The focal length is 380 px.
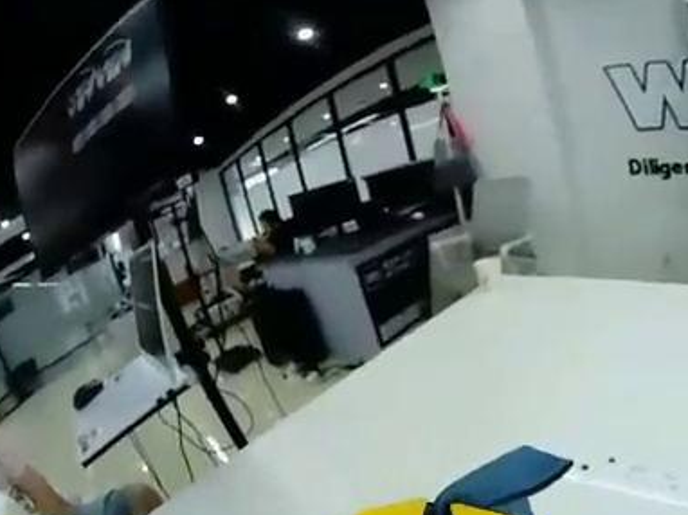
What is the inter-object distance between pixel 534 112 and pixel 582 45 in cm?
62.2

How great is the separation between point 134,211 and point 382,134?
12.321 feet

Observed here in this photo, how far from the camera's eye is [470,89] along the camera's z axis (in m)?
2.315

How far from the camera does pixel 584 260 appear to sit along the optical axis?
86.59 inches

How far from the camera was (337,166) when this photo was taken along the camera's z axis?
472.9 centimetres

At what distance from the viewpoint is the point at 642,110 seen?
167.2cm

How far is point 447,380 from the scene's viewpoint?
0.585m

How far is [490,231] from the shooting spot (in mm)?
2239

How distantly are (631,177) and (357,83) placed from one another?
3.116 metres

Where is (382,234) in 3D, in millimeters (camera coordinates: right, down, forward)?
(245, -145, 2442)

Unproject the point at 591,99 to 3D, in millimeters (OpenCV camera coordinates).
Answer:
(1468, -1094, 1911)

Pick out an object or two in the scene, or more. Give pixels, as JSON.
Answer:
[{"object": "blue fabric", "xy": [503, 481]}]

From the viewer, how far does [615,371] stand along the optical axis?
1.442 ft

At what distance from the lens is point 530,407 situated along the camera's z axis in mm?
442

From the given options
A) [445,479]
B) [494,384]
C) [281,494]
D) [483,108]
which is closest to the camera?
[445,479]

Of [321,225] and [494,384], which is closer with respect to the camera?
[494,384]

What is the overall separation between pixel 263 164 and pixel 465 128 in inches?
163.45
